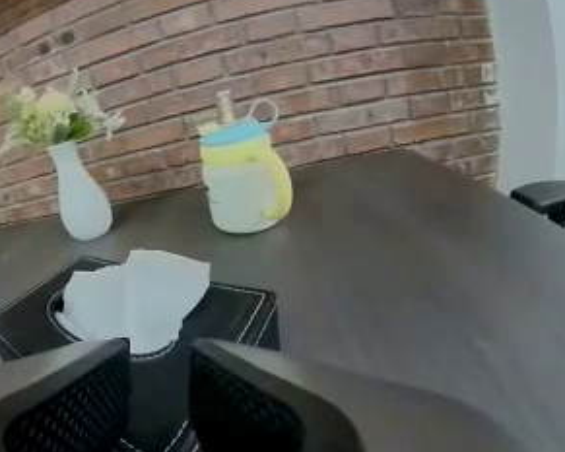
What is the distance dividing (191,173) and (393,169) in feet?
1.482

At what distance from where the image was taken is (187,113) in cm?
62.2

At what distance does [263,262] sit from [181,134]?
41.3cm

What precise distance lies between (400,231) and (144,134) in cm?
56.4

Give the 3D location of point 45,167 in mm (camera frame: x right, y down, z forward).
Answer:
(-611, -150, 588)

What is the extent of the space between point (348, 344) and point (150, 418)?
195 millimetres

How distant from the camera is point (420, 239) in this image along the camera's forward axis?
0.404 m

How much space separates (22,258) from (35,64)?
0.492 metres

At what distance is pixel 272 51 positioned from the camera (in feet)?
1.990

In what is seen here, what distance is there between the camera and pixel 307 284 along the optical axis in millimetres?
350

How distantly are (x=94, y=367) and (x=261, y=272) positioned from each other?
0.304 meters

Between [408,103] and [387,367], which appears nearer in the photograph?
[387,367]

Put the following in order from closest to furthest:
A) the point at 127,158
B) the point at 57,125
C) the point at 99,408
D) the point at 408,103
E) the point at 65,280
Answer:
1. the point at 99,408
2. the point at 65,280
3. the point at 57,125
4. the point at 127,158
5. the point at 408,103

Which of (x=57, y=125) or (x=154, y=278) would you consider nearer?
(x=154, y=278)

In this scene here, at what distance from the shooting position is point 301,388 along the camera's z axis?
0.260ft

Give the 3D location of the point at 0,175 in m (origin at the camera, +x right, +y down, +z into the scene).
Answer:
(-0.776, -0.134, 0.560)

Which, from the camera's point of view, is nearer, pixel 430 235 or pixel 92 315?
pixel 92 315

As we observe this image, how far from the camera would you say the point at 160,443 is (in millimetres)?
105

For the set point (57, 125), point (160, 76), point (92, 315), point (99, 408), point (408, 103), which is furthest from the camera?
point (408, 103)

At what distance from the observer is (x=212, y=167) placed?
1.401 feet

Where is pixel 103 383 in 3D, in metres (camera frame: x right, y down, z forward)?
(-0.055, 0.056, 0.081)

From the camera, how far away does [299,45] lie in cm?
61.4

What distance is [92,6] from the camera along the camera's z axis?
459 mm
